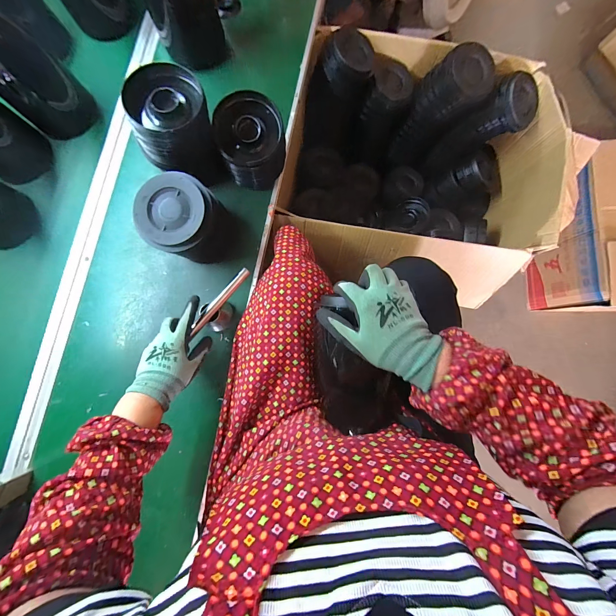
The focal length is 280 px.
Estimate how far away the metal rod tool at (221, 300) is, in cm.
48.9
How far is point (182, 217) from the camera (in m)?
0.439
